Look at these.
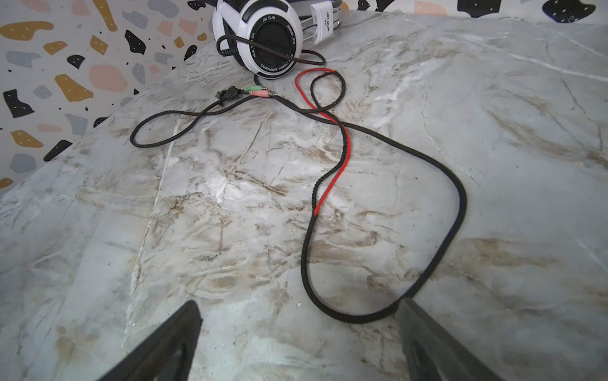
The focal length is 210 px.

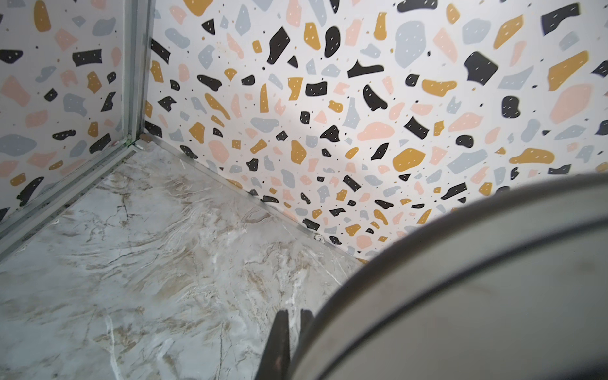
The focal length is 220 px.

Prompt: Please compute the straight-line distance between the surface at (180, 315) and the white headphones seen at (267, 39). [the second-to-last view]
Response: About 31.9 centimeters.

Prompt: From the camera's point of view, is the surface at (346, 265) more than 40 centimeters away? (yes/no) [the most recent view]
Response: yes

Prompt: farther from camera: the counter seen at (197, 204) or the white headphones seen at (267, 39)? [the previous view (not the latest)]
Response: Looks like the white headphones.

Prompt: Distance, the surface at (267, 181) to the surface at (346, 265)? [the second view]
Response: Somewhere around 34.4 centimeters.

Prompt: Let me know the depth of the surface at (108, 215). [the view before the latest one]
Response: 27.8 centimeters from the camera.

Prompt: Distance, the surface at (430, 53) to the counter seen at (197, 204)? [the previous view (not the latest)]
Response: About 36.0 centimeters, straight-line.

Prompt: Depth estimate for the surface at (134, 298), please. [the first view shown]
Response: Close to 20.7 centimeters.

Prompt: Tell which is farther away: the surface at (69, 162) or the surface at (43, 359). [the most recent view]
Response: the surface at (69, 162)

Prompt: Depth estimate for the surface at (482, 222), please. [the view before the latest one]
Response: 17.0 centimeters.

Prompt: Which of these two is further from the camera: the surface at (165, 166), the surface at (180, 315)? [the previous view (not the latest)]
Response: Looks like the surface at (165, 166).

